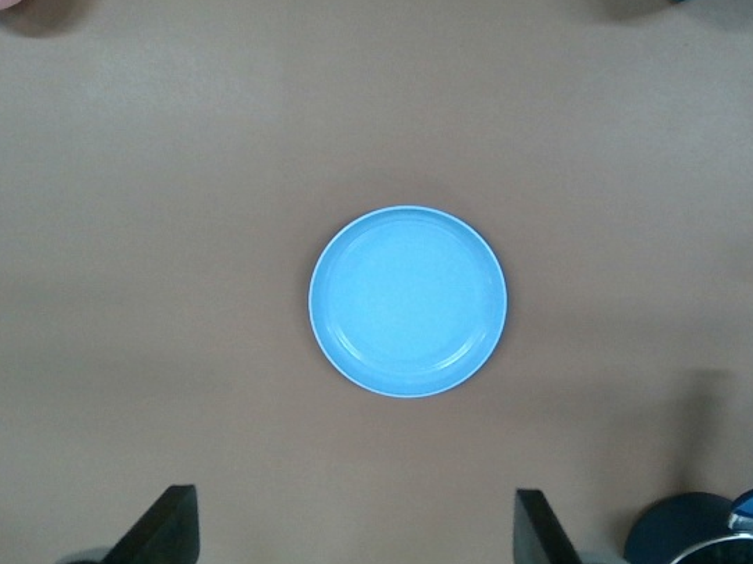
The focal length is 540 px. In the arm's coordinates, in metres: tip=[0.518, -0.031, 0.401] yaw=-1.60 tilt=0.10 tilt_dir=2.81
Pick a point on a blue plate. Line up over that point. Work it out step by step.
Blue plate: pixel (407, 286)
Going straight down, the gripper lands at: (394, 281)
Error right in the image ≈ 0.013 m
Error up in the image ≈ -0.006 m
Image right, in the arm's axes = (cos(yaw), sin(yaw)) = (cos(-1.60), sin(-1.60)) = (-0.029, -1.000)
Image up, in the arm's axes = (-sin(yaw), cos(yaw)) = (1.000, -0.029)
Move = error right × image right + error up × image up = 0.013 × (-0.029, -1.000) + (-0.006) × (1.000, -0.029) = (-0.006, -0.013) m
New position = tip + move = (0.518, -0.031) + (-0.006, -0.013) = (0.512, -0.044) m
Distance to move = √((-0.006)² + (-0.013)²) = 0.014 m
Lined up already (within 0.02 m)? 0.014 < 0.02, so yes
